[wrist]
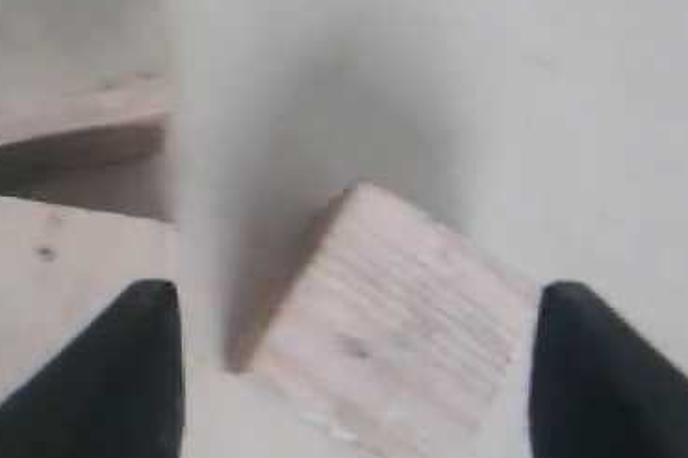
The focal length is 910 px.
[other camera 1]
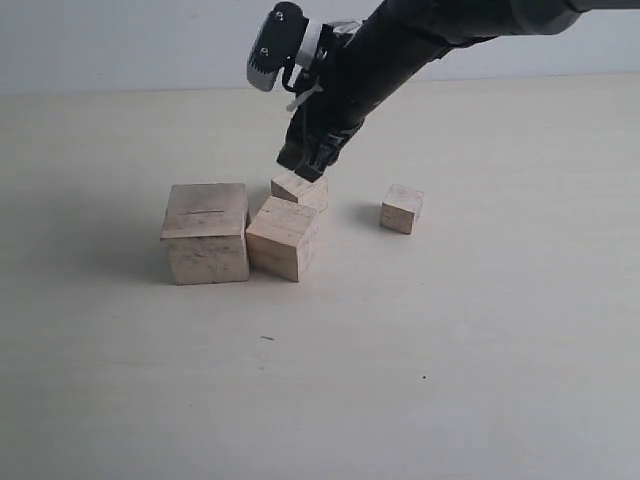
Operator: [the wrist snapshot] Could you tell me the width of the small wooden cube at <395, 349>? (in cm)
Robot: The estimated width of the small wooden cube at <395, 349> is 4.9 centimeters.
